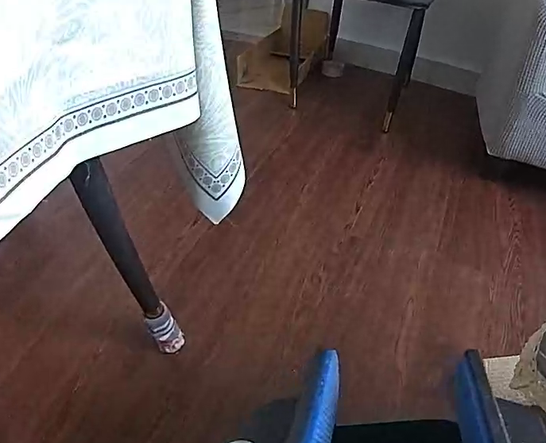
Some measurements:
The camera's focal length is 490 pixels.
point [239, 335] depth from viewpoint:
81.3 cm
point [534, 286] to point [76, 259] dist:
94.6 cm
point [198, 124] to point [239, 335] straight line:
42.1 cm
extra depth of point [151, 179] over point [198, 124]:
64.6 cm
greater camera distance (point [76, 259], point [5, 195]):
Point [76, 259]
